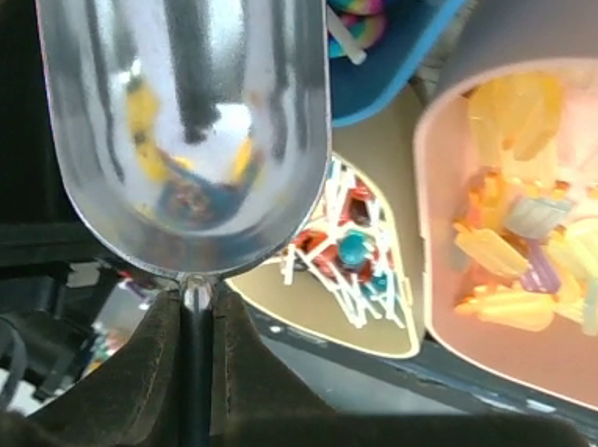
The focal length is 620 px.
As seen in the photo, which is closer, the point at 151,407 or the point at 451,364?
the point at 151,407

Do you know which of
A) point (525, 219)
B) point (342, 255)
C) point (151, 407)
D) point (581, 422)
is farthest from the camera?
point (581, 422)

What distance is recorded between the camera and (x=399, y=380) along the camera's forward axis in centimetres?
50.6

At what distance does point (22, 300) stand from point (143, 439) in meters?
0.102

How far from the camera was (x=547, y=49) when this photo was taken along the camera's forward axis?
0.118 m

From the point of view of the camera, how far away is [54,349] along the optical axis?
49.9cm

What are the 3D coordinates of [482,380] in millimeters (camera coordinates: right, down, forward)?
(124, 107, 434)

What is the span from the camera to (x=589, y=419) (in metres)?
0.411

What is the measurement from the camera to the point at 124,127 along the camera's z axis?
0.113 metres

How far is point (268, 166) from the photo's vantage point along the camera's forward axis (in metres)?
0.118

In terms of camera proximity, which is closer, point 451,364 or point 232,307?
point 232,307

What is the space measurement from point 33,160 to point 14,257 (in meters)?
0.024

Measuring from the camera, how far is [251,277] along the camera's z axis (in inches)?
12.26

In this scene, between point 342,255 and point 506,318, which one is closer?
point 506,318

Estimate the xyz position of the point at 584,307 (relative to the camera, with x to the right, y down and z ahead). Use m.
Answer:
(0.107, 0.032, 0.244)

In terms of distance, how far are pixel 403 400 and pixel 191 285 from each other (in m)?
0.474

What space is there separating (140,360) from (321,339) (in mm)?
410

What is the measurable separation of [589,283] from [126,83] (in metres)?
0.191

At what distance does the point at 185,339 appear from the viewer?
0.110 meters

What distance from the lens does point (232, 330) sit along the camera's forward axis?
11.4 centimetres

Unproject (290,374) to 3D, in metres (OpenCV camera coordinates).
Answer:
(-0.002, 0.023, 0.096)

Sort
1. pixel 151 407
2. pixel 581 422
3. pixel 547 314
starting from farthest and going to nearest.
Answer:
pixel 581 422 > pixel 547 314 > pixel 151 407

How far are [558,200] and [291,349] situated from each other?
0.393 meters
